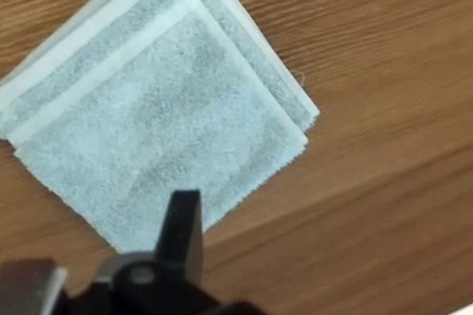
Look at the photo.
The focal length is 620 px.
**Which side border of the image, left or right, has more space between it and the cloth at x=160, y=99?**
Right.

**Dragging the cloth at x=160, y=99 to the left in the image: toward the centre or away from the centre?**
Away from the centre.

